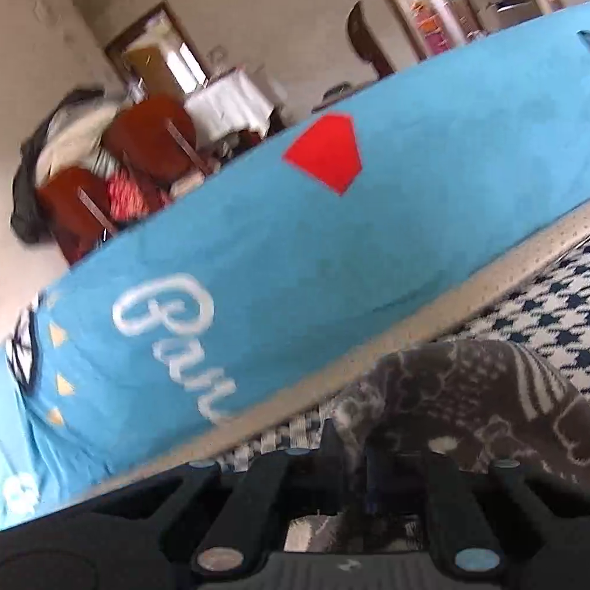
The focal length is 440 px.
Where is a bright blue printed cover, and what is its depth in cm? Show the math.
Position in the image: (297, 256)
Opposite edges: (251, 151), (360, 344)
Apparent size = sqrt((360 - 251)^2 + (344 - 151)^2) = 222 px
True size ≈ 17.5 cm
Distance = focal length * true size / apparent size = 440 * 17.5 / 222 = 34.7 cm
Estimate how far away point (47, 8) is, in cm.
190.5
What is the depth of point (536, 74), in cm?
30.2
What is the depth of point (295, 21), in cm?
300.4
